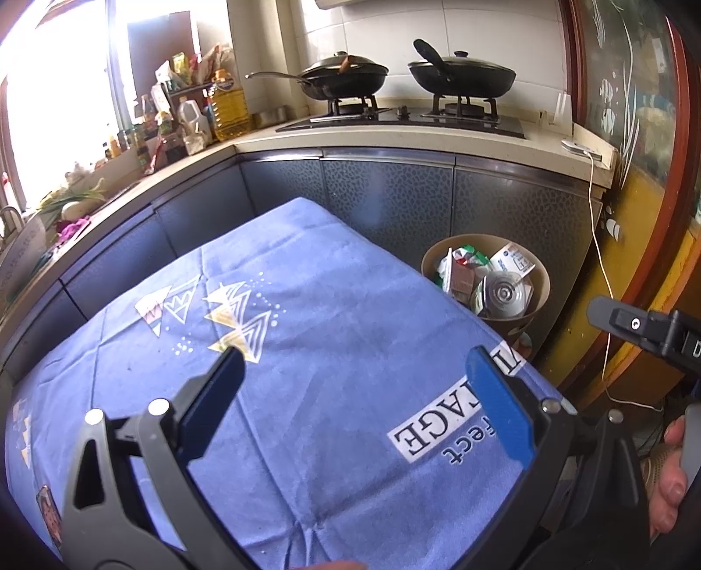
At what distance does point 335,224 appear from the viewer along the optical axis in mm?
448

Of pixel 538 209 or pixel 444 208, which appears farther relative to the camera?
pixel 444 208

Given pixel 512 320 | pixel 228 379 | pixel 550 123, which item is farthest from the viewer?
pixel 550 123

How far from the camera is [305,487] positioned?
0.571 feet

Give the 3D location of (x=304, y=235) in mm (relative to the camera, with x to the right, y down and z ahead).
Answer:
(-81, -67, 421)

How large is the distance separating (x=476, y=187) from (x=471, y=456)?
540 mm

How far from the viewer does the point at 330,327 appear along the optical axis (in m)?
0.291

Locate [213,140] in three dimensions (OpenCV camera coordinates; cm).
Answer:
(-62.8, -60.6, 96.3)

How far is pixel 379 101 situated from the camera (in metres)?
0.991

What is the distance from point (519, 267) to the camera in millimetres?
365

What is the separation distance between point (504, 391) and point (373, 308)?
22.5 centimetres

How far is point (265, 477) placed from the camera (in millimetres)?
180

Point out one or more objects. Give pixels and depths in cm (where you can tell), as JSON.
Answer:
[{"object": "round brown trash bin", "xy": [541, 303], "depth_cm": 32.7}, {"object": "clear plastic bottle", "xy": [504, 295]}, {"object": "kitchen counter", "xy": [394, 138], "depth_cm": 55.5}, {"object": "blue tablecloth", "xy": [306, 307], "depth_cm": 31.3}]

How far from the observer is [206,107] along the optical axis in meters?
0.891

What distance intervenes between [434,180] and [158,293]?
618mm

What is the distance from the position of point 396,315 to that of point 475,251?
0.270 metres

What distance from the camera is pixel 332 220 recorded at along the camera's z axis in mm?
458
